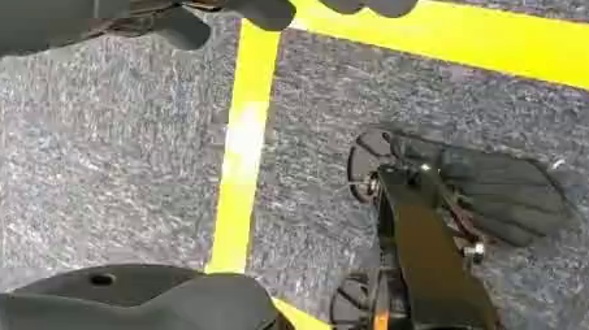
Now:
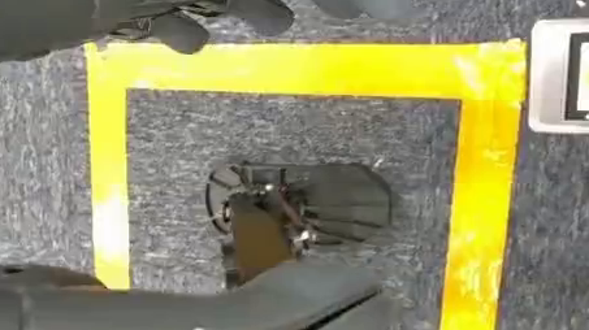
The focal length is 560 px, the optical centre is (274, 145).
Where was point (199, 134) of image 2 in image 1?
[353, 90]
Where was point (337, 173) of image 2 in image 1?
[504, 165]
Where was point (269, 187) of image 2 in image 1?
[426, 167]
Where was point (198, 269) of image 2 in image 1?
[323, 230]
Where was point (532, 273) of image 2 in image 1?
out of view
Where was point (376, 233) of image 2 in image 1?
[536, 240]
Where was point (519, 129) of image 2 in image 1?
out of view
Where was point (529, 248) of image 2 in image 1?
out of view
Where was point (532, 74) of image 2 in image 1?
out of view
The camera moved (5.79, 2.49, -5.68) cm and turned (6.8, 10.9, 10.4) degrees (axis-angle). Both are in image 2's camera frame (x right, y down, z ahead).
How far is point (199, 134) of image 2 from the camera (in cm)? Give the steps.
In image 1: (353, 90)
Lens distortion: small
Without the rotation = (353, 90) rotated by (-6.8, -10.9, -10.4) degrees = (241, 153)
Disparity in x = 241 - 199 = 42 px
Pixels from centre = 241 - 274 = -33 px
Depth = (focal length * move right - pixels from centre * move ahead) / disparity = (560 * 5.79 - (-33) * (-5.68)) / 42 = (3242.4 - 187.44) / 42 = 3054.96 / 42 = 72.7 cm
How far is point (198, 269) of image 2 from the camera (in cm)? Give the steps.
In image 1: (323, 230)
Lens distortion: small
Without the rotation = (323, 230) rotated by (-6.8, -10.9, -10.4) degrees = (238, 298)
Disparity in x = 238 - 198 = 40 px
Pixels from centre = 238 - 274 = -36 px
Depth = (focal length * move right - pixels from centre * move ahead) / disparity = (560 * 5.79 - (-36) * (-5.68)) / 40 = (3242.4 - 204.48) / 40 = 3037.92 / 40 = 75.9 cm
